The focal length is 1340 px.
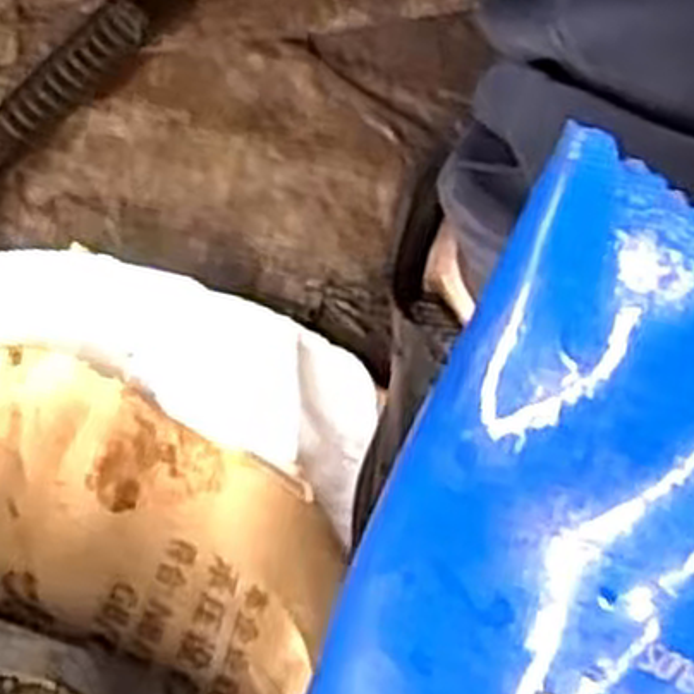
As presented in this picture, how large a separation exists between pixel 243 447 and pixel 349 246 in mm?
121

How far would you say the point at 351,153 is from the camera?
28.03 inches

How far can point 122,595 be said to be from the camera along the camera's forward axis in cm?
65.4

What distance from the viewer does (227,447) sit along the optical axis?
0.664 m

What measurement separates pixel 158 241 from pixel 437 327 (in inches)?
7.24

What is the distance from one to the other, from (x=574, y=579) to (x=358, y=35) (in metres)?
0.608

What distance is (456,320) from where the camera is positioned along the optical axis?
0.581 meters

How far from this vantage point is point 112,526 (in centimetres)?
65.8

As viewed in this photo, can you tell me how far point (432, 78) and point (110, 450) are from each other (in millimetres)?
263

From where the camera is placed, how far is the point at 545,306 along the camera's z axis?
0.156m

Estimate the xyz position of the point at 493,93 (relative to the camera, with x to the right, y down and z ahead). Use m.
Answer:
(0.040, -0.069, 0.365)

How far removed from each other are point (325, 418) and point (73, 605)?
0.150 metres

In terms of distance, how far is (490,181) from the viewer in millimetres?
374

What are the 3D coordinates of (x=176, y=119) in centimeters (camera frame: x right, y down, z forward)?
(-9.2, -12.2, 71.1)

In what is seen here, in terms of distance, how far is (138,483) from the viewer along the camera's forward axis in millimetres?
667

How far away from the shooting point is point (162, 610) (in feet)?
2.150

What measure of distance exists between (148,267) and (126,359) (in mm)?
48

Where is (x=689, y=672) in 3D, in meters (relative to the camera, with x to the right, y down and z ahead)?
(0.037, 0.035, 0.154)
